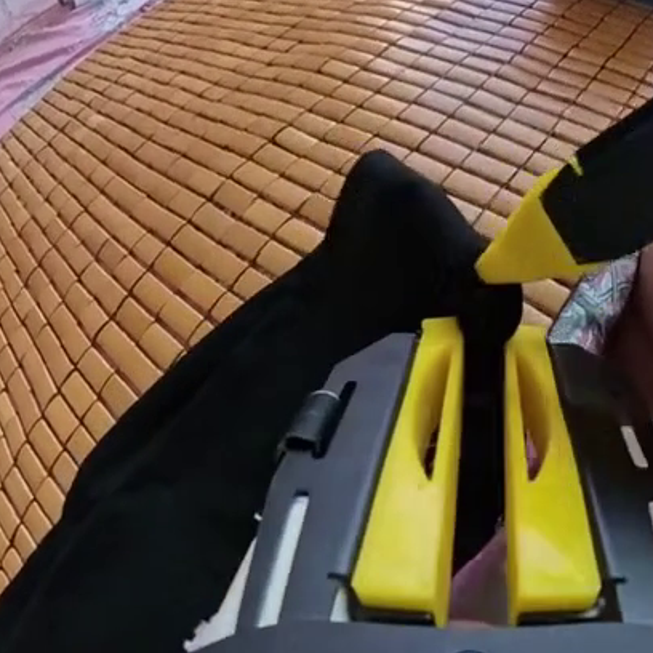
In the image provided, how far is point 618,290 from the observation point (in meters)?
0.343

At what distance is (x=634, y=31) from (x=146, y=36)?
2.814ft

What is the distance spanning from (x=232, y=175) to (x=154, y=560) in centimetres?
36.8

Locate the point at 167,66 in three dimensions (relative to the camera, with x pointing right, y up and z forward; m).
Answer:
(-0.288, 0.407, 0.670)

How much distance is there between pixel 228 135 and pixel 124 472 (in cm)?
37.4

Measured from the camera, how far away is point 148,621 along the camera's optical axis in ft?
0.952

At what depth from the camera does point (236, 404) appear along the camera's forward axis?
34.3 centimetres

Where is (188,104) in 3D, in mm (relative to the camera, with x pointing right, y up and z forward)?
(-207, 293, 582)

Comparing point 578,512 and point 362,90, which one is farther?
point 362,90

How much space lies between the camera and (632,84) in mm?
379

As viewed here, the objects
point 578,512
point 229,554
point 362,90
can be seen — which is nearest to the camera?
point 578,512

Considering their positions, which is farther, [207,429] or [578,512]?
[207,429]

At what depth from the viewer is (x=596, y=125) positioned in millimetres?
369

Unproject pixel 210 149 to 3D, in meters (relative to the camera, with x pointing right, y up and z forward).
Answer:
(-0.145, 0.200, 0.512)

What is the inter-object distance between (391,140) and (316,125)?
3.70 inches

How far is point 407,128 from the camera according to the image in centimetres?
43.5

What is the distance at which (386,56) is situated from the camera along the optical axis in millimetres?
505

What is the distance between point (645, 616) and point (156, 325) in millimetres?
431

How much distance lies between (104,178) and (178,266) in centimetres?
23.8

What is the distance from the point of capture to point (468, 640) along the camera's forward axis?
0.047 metres

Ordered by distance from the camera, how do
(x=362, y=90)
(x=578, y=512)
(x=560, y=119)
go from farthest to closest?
(x=362, y=90)
(x=560, y=119)
(x=578, y=512)

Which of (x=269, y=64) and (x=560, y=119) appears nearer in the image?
(x=560, y=119)

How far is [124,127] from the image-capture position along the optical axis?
616 millimetres
